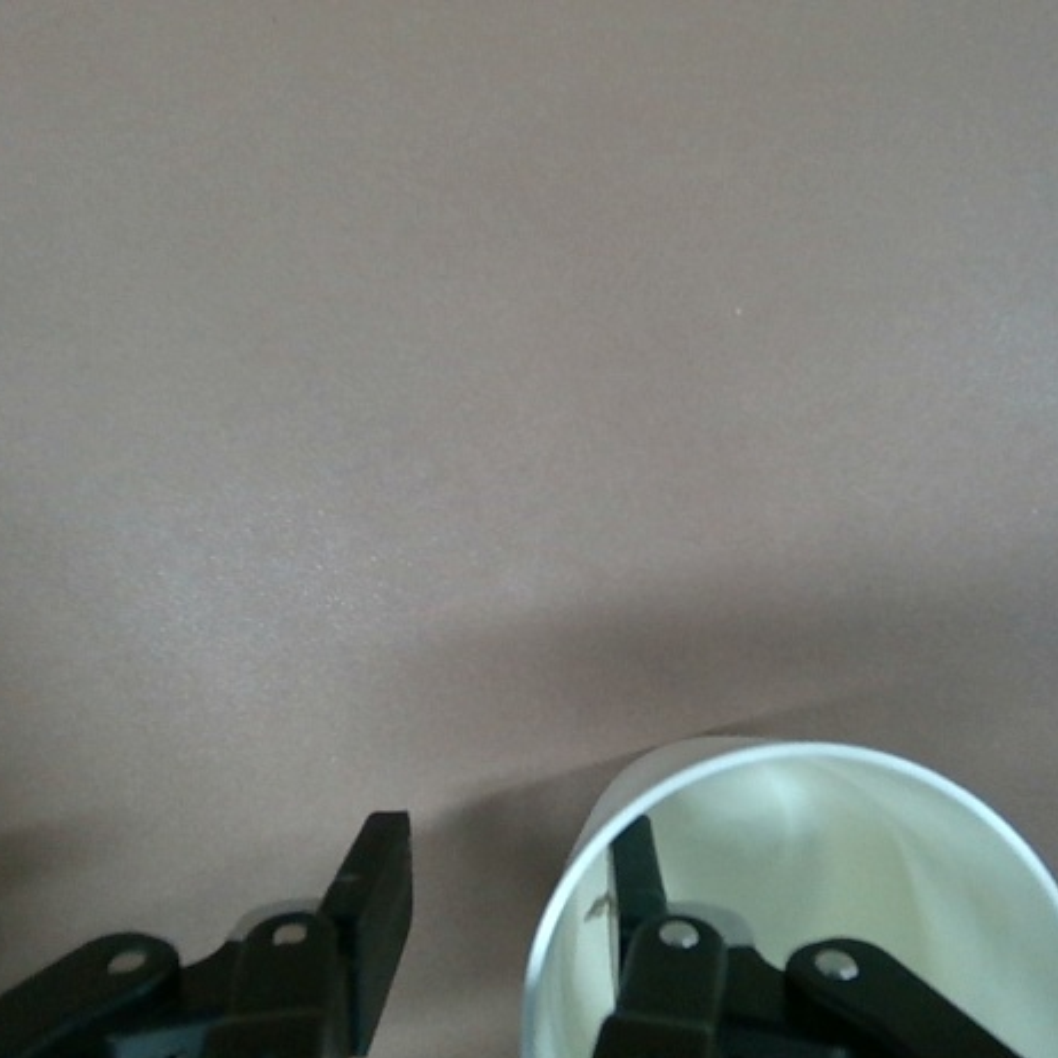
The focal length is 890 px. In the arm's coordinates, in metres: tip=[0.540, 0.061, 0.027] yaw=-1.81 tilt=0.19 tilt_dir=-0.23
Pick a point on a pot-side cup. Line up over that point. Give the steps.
Pot-side cup: at (807, 919)
Where the gripper would land: (517, 851)
Offset right in the image ≈ 0.063 m
Offset up in the image ≈ -0.015 m
Image right, in the arm's axes = (cos(yaw), sin(yaw)) = (cos(-1.81), sin(-1.81)) = (-0.237, -0.972)
Image up, in the arm's axes = (-sin(yaw), cos(yaw)) = (0.972, -0.237)
Move = offset right × image right + offset up × image up = 0.063 × (-0.237, -0.972) + (-0.015) × (0.972, -0.237) = (-0.030, -0.058) m
Target = tip + move = (0.540, 0.061) + (-0.030, -0.058) = (0.510, 0.003) m
Length of the move = √((-0.030)² + (-0.058)²) = 0.065 m
Lined up before moving (within 0.02 m)? 0.065 ≥ 0.02, so no
